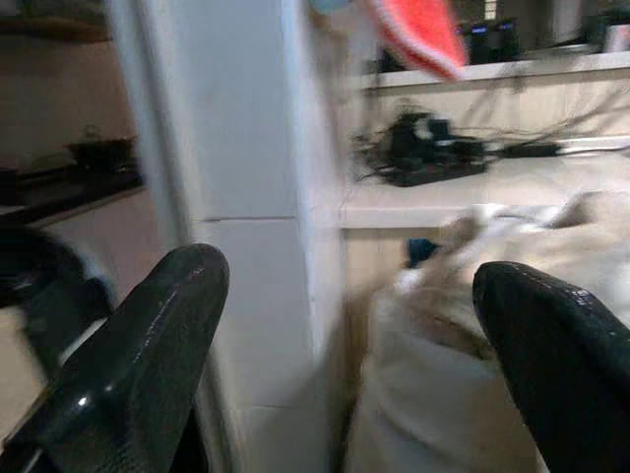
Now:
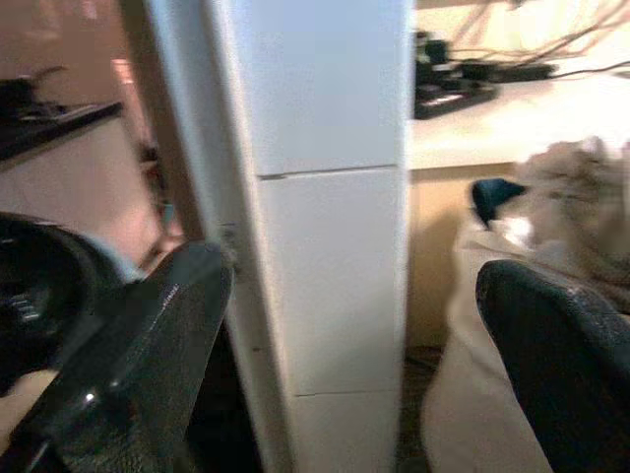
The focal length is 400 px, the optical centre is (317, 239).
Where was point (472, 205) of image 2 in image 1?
[406, 260]
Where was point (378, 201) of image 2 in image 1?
[285, 244]
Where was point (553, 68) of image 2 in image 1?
[560, 146]
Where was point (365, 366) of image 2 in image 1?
[289, 385]
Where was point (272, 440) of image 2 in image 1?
[216, 443]
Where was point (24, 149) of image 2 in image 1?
[108, 193]
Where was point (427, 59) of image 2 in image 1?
[429, 135]
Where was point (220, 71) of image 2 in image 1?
[170, 148]
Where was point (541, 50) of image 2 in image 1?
[547, 130]
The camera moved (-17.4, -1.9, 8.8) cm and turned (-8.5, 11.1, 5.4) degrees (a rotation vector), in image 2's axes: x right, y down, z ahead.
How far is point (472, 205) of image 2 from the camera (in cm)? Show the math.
In image 1: (406, 260)
Lens distortion: small
Corrected for the turn = (406, 260) rotated by (8.5, -11.1, -5.4) degrees = (326, 196)
Parallax in x = 326 − 472 = -146 px
Pixels from centre = 326 − 317 = 9 px
Depth = (focal length × move right − pixels from centre × move ahead) ÷ parallax = (400 × (-17.4) − 9 × 8.8) ÷ (-146) = (-6960 − 79.2) ÷ (-146) = -7039.2 ÷ (-146) = 48.2 cm
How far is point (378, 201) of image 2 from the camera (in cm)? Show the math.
In image 1: (285, 244)
Lens distortion: small
Corrected for the turn = (285, 244) rotated by (8.5, -11.1, -5.4) degrees = (202, 190)
Parallax in x = 202 − 378 = -176 px
Pixels from centre = 202 − 317 = -115 px
Depth = (focal length × move right − pixels from centre × move ahead) ÷ parallax = (400 × (-17.4) − (-115) × 8.8) ÷ (-176) = (-6960 − (-1012)) ÷ (-176) = -5948 ÷ (-176) = 33.8 cm
